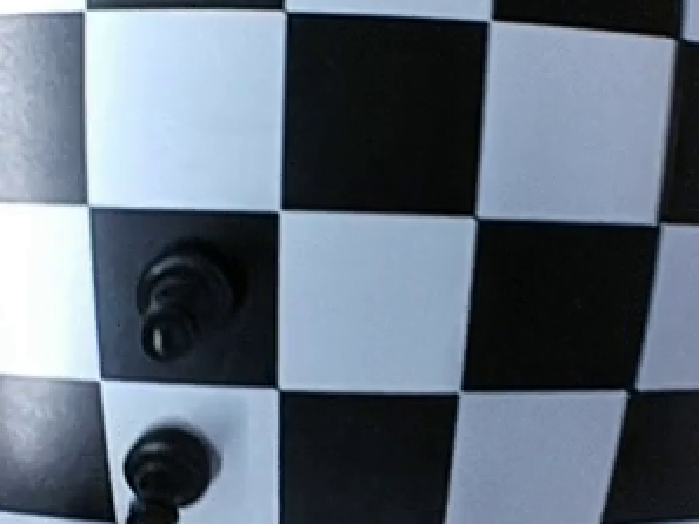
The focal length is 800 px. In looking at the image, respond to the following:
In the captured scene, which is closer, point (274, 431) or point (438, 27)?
point (438, 27)

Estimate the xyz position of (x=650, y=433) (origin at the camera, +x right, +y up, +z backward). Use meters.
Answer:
(0.057, -0.033, -0.142)

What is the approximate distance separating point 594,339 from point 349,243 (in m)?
0.046

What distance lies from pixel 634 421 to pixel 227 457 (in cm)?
7.5

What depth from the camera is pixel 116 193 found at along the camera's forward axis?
0.125 m

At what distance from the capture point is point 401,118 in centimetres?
12.3

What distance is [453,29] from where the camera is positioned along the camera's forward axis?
4.67 inches

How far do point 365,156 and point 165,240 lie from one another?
0.035 metres

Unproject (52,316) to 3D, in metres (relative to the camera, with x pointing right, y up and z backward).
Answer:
(-0.051, -0.009, -0.131)

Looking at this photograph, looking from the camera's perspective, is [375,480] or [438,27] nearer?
[438,27]

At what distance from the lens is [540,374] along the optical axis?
0.137 meters

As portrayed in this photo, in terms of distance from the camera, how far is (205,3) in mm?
116

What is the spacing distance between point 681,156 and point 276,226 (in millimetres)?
68

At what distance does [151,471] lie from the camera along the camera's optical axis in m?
0.131

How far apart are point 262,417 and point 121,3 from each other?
7.3 cm

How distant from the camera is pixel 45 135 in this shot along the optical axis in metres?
0.122

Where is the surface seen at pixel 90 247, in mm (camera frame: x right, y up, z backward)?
(-43, 2, -128)

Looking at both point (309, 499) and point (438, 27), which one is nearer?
point (438, 27)

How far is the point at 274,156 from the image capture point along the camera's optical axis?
12.4 cm

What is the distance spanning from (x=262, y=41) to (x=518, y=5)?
1.57 inches

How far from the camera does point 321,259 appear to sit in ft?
0.424
